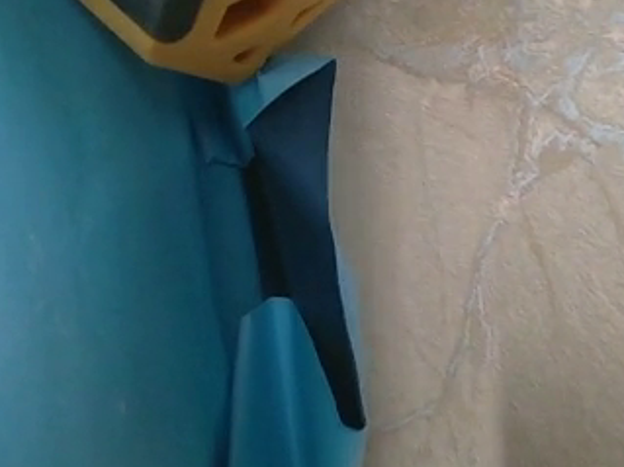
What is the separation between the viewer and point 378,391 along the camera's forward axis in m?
0.16

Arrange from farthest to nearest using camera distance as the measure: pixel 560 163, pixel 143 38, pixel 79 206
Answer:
pixel 560 163 > pixel 79 206 > pixel 143 38

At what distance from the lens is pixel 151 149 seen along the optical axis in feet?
0.38

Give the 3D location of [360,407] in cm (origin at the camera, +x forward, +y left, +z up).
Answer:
(14.6, -0.9, -3.2)

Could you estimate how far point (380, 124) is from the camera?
154 millimetres

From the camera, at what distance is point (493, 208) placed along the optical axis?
14.7 cm

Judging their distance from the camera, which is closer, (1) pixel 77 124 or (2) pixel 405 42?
(1) pixel 77 124

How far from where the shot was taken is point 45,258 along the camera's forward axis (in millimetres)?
96

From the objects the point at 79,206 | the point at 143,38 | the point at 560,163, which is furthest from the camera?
the point at 560,163

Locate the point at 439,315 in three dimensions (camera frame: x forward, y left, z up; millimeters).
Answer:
(152, -24, -16)

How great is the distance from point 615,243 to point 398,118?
4.6 cm

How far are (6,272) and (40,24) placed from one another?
3.3 centimetres

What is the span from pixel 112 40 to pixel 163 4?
3.7 centimetres

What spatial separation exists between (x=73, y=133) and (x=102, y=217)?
0.01m

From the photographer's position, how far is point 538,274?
5.69 inches

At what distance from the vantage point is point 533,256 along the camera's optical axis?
14.5 centimetres

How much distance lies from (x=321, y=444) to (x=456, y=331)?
3.4 centimetres

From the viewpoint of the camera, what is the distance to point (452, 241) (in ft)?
0.49

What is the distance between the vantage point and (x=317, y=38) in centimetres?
15.8

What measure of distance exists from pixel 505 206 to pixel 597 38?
0.03m

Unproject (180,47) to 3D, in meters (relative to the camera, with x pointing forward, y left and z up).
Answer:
(0.084, 0.015, 0.021)

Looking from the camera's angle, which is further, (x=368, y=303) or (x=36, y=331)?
(x=368, y=303)

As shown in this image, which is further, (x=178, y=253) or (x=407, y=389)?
(x=407, y=389)
